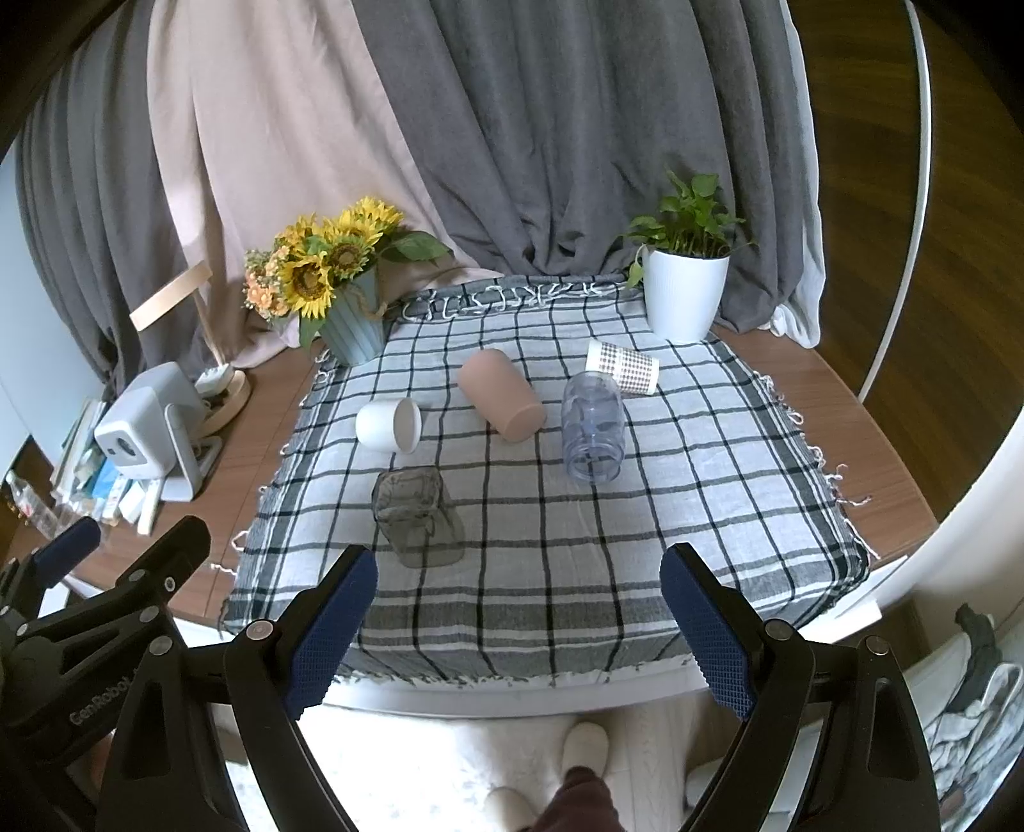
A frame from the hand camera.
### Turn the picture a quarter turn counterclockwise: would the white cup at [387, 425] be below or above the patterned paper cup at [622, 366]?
below

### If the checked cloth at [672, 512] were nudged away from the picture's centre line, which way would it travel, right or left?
right

